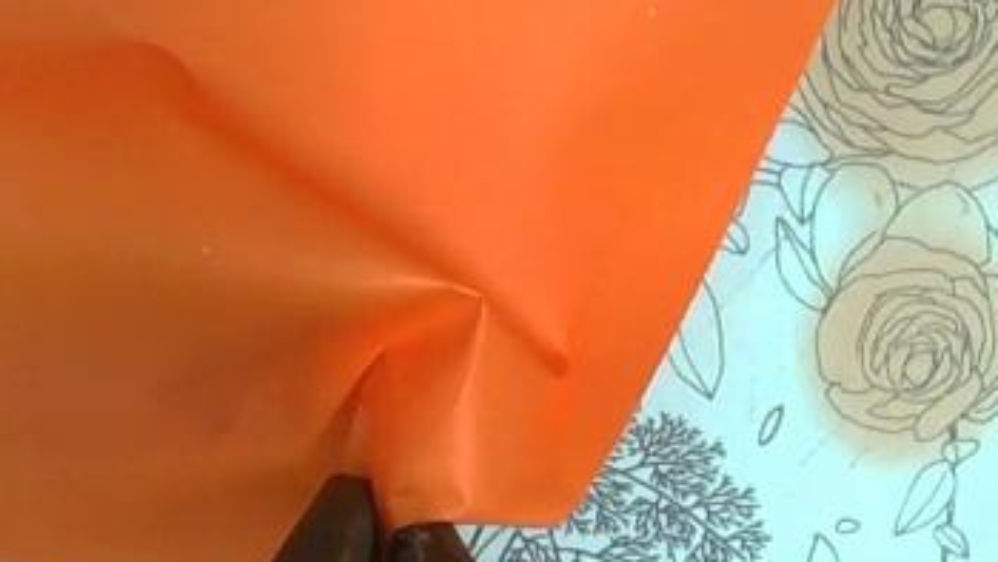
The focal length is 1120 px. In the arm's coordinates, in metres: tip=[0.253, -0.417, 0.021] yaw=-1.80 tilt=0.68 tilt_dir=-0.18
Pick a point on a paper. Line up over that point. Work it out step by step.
Paper: pixel (101, 78)
Going straight down, the gripper lands at: (383, 508)
Offset right in the image ≈ -0.037 m
Offset up in the image ≈ 0.057 m
Image right, in the arm's axes = (cos(yaw), sin(yaw)) = (cos(-1.80), sin(-1.80)) = (-0.227, -0.974)
Image up, in the arm's axes = (-sin(yaw), cos(yaw)) = (0.974, -0.227)
Move = offset right × image right + offset up × image up = -0.037 × (-0.227, -0.974) + 0.057 × (0.974, -0.227) = (0.064, 0.023) m
Goal = tip + move = (0.253, -0.417) + (0.064, 0.023) = (0.317, -0.394) m
Length of the move = √(0.064² + 0.023²) = 0.068 m
Lined up before the move (within 0.02 m)? 0.068 ≥ 0.02, so no
